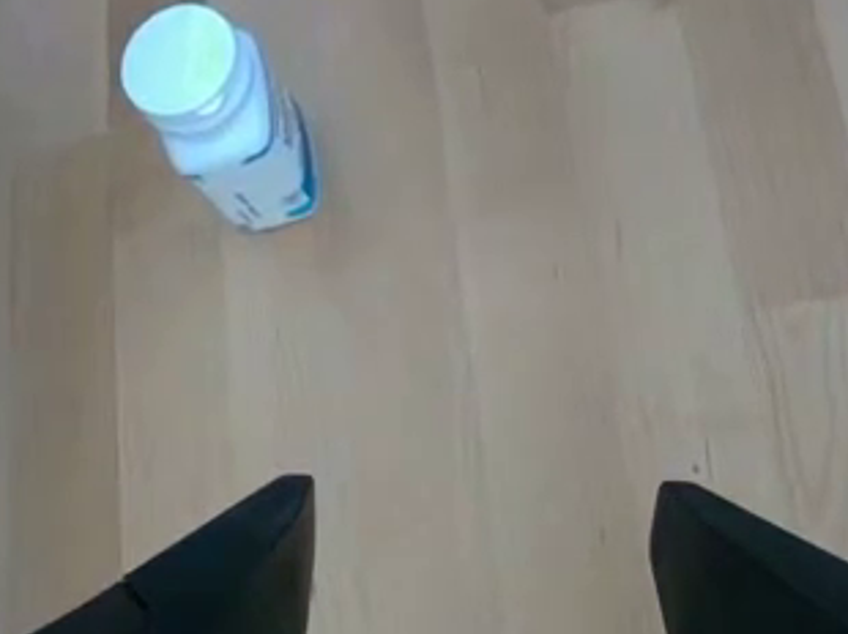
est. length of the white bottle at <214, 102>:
9cm
